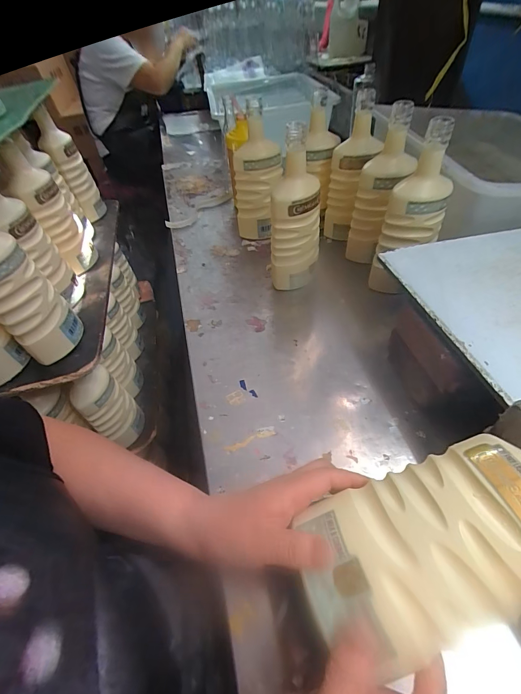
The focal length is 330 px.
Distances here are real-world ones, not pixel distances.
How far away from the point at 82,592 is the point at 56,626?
0.99 inches

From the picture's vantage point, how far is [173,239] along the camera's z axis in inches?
28.72

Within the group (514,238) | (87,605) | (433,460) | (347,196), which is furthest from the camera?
(347,196)

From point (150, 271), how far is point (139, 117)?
53.0 cm

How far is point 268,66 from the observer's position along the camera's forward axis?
0.80 metres

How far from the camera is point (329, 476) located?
27.8cm

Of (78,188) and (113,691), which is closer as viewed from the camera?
(113,691)

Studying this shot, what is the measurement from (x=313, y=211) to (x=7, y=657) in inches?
22.01

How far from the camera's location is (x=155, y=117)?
1104mm

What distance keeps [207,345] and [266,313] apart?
12.3 cm

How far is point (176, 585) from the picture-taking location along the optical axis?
32.9 cm

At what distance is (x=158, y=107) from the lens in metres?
1.09

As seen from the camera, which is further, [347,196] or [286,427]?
[347,196]

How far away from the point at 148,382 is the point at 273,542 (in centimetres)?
64.7

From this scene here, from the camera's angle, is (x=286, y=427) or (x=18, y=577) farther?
(x=286, y=427)

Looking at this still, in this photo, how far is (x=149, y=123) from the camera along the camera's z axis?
108.9cm

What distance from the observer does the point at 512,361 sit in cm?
32.6

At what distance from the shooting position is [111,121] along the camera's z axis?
109.4cm

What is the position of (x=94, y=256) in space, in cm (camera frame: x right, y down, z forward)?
(-33.5, -18.3, 66.1)

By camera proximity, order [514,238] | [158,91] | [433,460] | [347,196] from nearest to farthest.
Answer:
[433,460]
[514,238]
[347,196]
[158,91]

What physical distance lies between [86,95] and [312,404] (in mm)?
1281

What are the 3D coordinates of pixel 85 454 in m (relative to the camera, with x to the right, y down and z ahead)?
(-0.168, 0.104, 0.316)

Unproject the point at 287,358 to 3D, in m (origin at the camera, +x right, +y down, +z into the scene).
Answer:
(0.042, 0.018, 0.506)
